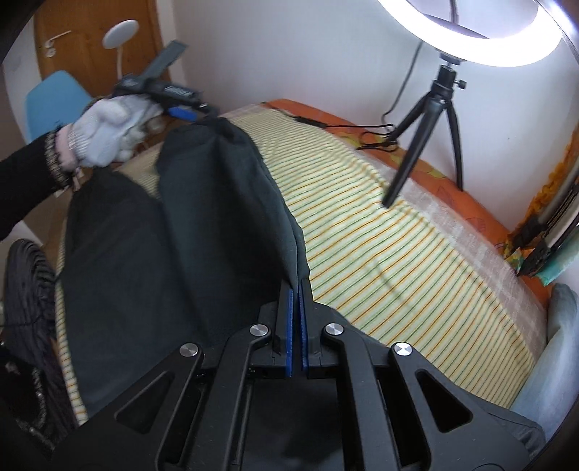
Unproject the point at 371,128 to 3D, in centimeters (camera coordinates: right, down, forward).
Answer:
(15.5, -19.0, 37.3)

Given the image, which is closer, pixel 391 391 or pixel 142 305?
pixel 391 391

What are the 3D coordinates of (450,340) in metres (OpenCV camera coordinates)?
(0.152, 0.107, 0.151)

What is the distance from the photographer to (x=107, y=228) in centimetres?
23.9

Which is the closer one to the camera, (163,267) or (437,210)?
(163,267)

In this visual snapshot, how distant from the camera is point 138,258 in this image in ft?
0.681

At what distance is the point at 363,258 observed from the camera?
21.3cm

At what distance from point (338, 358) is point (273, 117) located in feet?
1.514

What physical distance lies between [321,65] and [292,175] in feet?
0.971

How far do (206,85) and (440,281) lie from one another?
1.238 m

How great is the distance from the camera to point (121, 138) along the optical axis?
21.2cm

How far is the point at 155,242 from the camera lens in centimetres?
22.0

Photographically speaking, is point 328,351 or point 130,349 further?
point 130,349

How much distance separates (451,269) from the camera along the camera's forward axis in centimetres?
19.8

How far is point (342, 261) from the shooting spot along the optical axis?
21.2 cm

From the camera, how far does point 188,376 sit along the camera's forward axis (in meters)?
0.051

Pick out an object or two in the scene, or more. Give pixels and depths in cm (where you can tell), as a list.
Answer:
- small black tripod (426, 123): 20.8 cm
- pants (224, 203)

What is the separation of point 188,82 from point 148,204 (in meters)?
1.384
